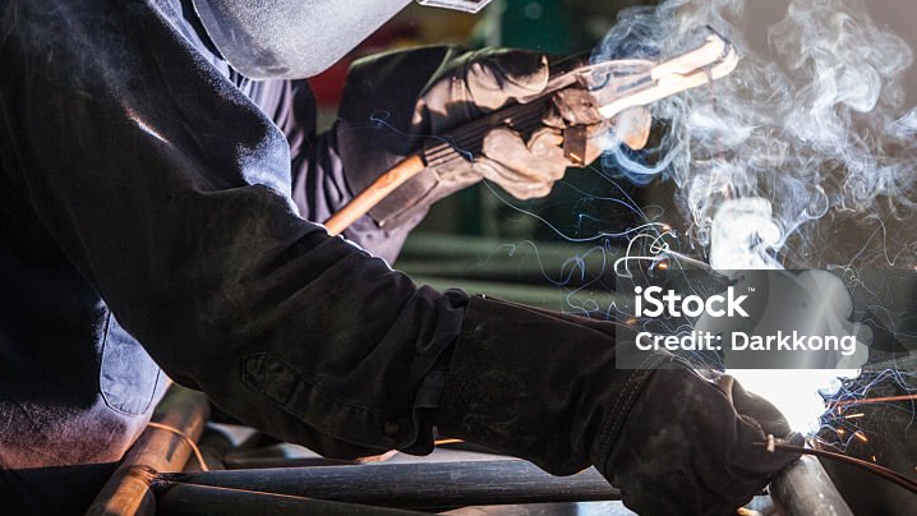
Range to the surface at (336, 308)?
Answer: 1.17 metres
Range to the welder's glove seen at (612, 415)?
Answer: 1.15 metres
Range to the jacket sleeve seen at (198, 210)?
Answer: 1.17 metres
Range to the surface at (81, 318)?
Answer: 1.38 metres
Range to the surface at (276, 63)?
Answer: 1.49 metres
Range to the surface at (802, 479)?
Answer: 1.30 metres
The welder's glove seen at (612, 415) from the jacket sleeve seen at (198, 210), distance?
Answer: 0.36 metres
